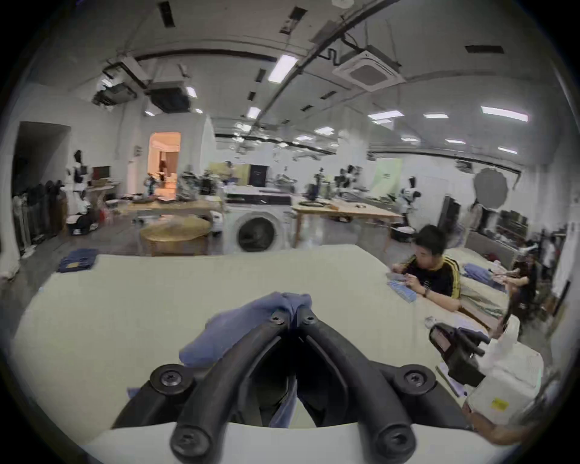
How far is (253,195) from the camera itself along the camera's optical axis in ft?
4.419

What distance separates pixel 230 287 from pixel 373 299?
0.619m

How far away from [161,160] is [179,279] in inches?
253.54

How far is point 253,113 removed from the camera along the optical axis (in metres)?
5.842

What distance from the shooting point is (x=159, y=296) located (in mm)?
501

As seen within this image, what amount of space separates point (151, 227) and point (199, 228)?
578 millimetres

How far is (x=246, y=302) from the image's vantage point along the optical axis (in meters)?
0.590

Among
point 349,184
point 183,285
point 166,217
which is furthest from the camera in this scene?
point 349,184

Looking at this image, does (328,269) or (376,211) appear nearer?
(328,269)

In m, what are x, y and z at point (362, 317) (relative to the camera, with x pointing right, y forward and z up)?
(0.271, 0.564, -0.321)

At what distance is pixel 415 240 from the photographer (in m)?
0.848

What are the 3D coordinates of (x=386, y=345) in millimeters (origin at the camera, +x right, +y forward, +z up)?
(317, 432, -373)

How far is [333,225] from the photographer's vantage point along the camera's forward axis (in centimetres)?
454.0

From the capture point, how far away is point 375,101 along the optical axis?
17.952 feet

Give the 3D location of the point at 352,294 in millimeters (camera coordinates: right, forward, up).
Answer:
(279, 702, -274)

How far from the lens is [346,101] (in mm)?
4948

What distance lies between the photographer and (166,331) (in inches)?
14.70

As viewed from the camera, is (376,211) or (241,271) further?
(376,211)

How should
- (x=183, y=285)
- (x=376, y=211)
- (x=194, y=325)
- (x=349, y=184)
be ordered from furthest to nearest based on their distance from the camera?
(x=349, y=184) > (x=376, y=211) > (x=183, y=285) > (x=194, y=325)

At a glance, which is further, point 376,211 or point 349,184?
point 349,184

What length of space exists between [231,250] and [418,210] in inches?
174.75

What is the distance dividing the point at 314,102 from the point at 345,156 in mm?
3862

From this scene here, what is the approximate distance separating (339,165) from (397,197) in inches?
140.78
